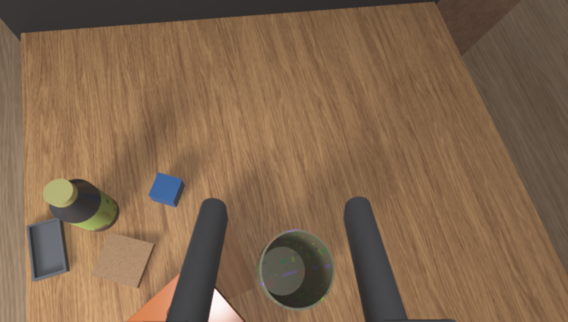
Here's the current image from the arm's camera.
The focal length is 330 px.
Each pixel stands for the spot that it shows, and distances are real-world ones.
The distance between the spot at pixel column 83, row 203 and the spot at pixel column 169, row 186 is 0.117 m.
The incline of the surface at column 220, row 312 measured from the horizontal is 0 degrees.
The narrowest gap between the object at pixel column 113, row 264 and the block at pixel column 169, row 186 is 0.061 m.
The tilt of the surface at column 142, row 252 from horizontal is 11 degrees.
